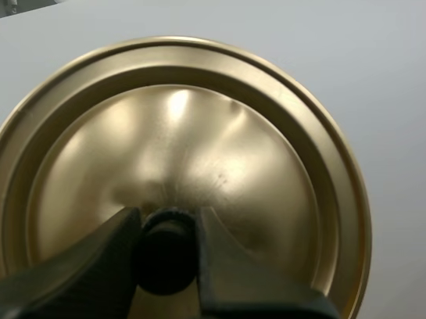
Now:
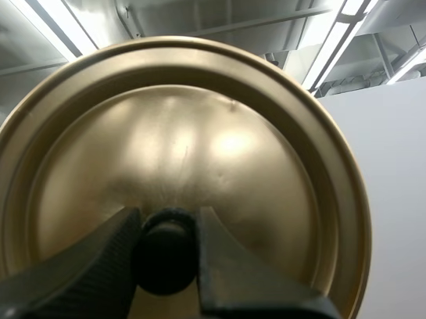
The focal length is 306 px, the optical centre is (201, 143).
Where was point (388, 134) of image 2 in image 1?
out of view
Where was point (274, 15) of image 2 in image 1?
out of view
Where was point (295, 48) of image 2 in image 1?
out of view
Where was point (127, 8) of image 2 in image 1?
out of view
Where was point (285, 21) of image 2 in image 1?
out of view
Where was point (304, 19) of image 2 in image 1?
out of view
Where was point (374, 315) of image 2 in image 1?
[368, 189]
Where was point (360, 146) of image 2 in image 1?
[375, 4]
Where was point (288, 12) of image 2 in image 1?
out of view
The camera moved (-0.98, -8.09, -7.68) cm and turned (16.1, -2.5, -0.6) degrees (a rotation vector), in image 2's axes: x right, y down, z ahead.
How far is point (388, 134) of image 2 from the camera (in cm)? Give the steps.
Match in image 1: out of view, so can't triangulate
Estimated depth ≈ 56.2 cm
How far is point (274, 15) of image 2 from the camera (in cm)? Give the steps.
Match in image 1: out of view, so can't triangulate
Estimated depth ≈ 234.3 cm
